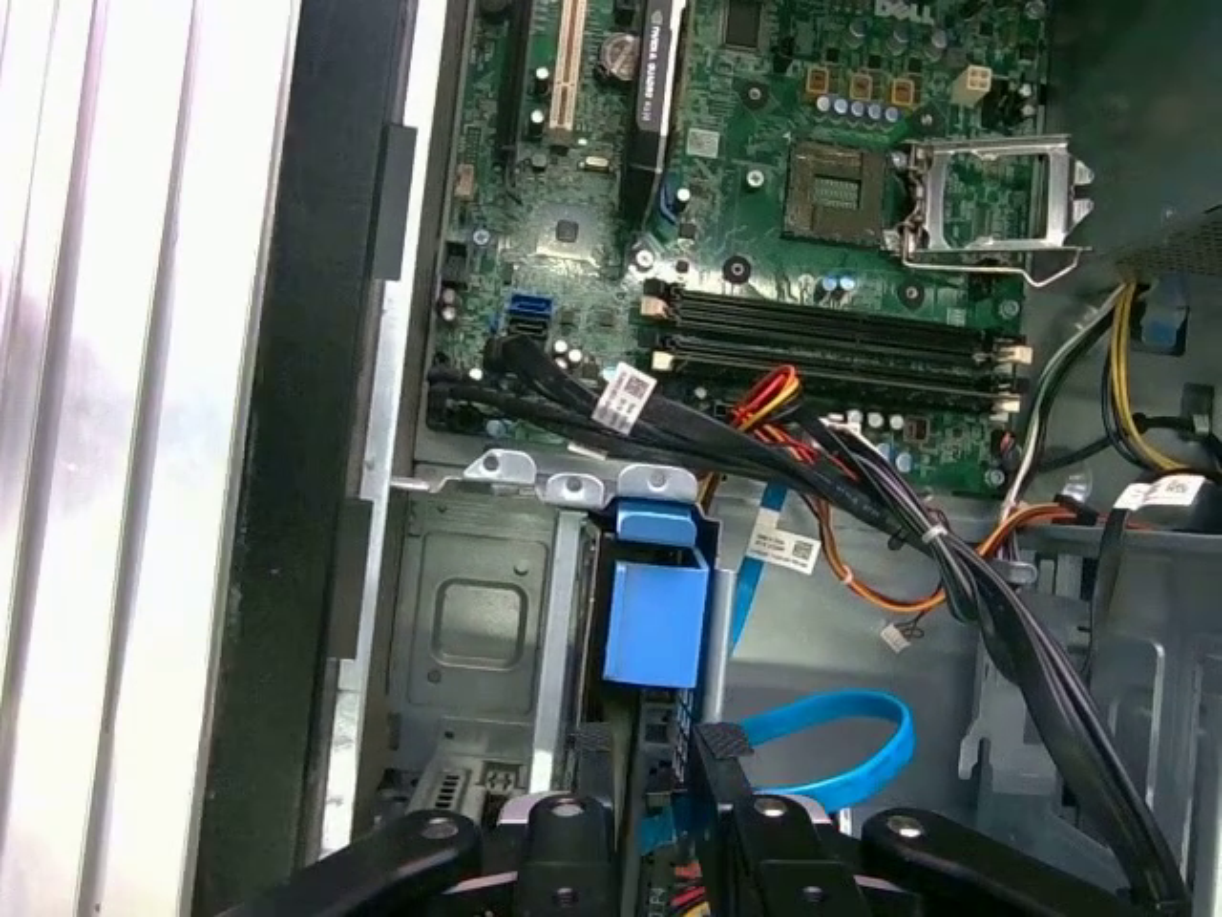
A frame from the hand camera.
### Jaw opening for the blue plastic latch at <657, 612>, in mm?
21 mm

